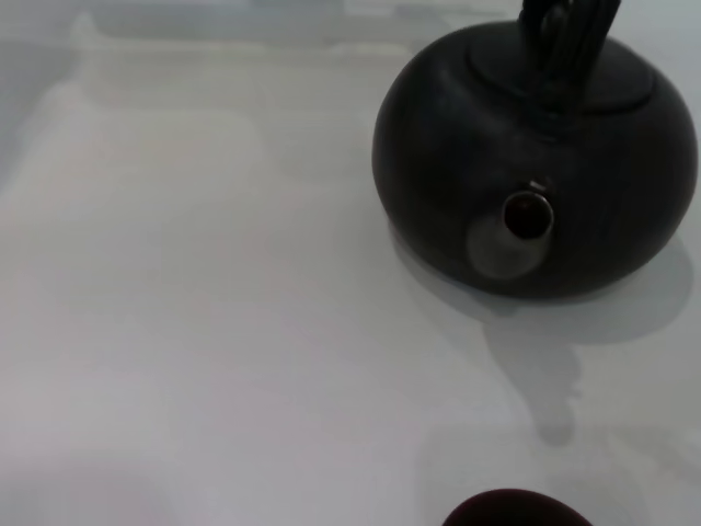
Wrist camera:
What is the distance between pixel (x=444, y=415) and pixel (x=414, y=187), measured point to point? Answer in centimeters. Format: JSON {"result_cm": 8.5}
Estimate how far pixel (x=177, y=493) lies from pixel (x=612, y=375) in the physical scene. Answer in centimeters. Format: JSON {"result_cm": 16.5}
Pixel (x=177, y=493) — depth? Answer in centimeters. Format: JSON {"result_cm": 20.9}
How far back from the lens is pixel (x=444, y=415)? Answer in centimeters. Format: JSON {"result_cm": 23.8}
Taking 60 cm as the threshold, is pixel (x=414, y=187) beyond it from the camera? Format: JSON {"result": false}
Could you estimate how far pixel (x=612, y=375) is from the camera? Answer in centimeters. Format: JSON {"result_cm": 25.8}
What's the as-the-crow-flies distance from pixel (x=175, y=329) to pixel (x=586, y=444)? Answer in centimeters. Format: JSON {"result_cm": 15.7}
